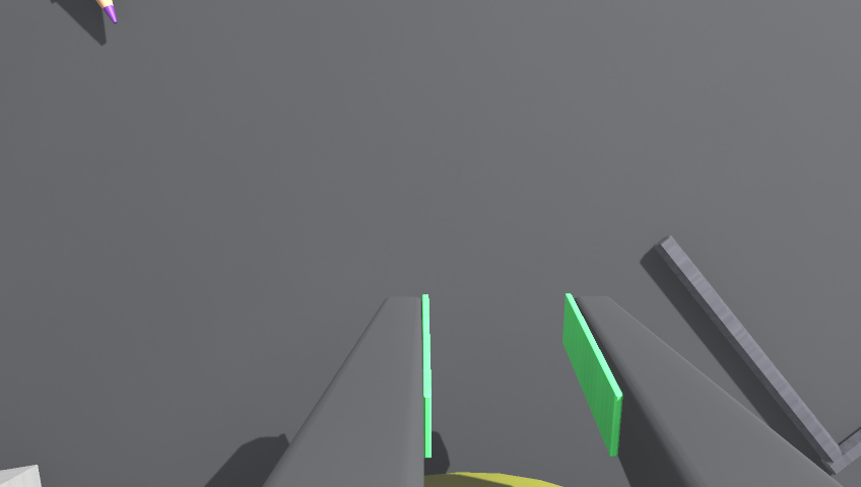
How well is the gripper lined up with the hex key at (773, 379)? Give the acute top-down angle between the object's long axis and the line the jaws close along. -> 52°
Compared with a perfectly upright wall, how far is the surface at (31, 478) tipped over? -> 0°
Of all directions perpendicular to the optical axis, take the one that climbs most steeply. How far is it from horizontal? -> 1°
